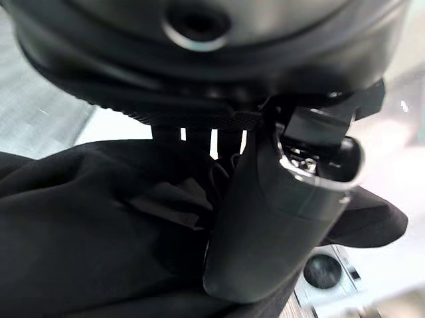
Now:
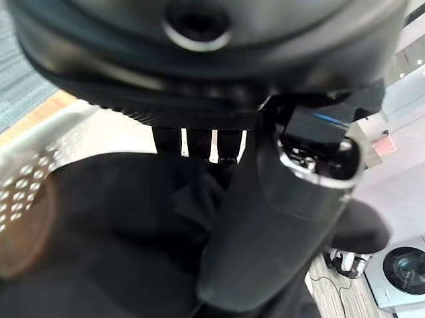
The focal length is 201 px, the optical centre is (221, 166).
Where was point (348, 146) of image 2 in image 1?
on the gripper
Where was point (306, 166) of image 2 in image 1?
on the gripper
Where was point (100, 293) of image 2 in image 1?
out of view
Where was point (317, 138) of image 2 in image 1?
on the gripper
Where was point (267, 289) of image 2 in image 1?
on the gripper
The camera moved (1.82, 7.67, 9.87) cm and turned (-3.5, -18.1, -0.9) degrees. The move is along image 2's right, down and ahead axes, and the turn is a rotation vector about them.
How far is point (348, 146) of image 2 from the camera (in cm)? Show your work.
Match in image 1: it moves with the camera, so can't triangulate
Depth: about 6.3 cm
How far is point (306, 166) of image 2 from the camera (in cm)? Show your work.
Match in image 1: it moves with the camera, so can't triangulate
Depth: about 5.8 cm
